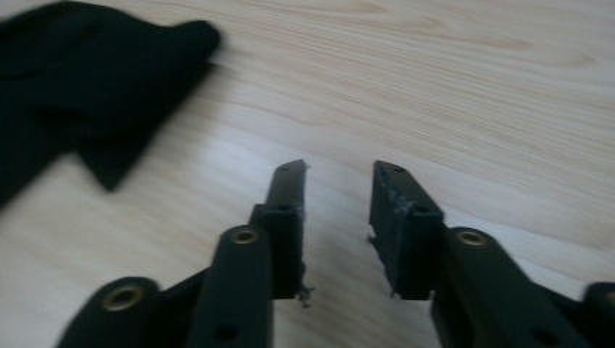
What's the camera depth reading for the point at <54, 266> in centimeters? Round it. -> 13 cm
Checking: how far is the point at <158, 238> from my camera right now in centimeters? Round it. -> 13 cm
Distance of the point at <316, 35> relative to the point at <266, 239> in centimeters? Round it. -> 15 cm
